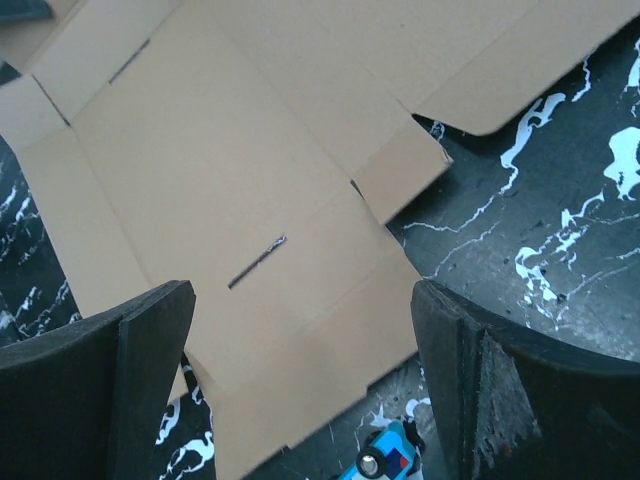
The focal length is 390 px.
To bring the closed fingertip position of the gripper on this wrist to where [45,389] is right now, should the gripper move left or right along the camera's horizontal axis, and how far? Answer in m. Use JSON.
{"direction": "left", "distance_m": 0.040}

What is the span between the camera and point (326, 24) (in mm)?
308

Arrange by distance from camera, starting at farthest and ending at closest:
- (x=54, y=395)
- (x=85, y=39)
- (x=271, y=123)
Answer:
1. (x=85, y=39)
2. (x=271, y=123)
3. (x=54, y=395)

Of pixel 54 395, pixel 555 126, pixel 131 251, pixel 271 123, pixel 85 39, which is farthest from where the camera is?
pixel 85 39

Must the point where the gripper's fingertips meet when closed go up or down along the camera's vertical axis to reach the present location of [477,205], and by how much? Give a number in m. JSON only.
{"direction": "up", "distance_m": 0.040}

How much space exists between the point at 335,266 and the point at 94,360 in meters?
0.193

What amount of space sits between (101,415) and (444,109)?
9.70 inches

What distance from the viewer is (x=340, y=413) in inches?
9.67

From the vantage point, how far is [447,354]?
0.359ft

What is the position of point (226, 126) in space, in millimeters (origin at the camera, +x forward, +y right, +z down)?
(332, -80, -99)

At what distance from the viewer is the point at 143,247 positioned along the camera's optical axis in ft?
1.136

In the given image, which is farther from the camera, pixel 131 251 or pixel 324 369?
pixel 131 251

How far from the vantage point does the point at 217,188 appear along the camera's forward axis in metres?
0.323

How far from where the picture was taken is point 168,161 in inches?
13.93

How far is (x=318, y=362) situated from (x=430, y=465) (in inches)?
3.45

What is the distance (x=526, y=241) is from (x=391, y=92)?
0.134m

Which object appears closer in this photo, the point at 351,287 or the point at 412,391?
the point at 412,391

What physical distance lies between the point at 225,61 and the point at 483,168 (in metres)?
0.243

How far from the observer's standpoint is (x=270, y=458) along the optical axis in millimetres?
260

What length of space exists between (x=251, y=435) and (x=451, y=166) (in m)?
0.223

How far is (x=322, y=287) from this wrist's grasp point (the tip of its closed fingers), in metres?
0.119

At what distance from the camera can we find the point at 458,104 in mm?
251

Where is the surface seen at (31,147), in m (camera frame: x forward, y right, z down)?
(0.439, -0.327, -0.109)

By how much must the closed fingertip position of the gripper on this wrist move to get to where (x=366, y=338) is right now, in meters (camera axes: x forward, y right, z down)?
(0.098, 0.037, 0.043)

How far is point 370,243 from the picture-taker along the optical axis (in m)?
0.259

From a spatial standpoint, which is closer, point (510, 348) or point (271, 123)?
point (510, 348)

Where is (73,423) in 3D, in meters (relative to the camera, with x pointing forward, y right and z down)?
(0.075, -0.048, 0.035)
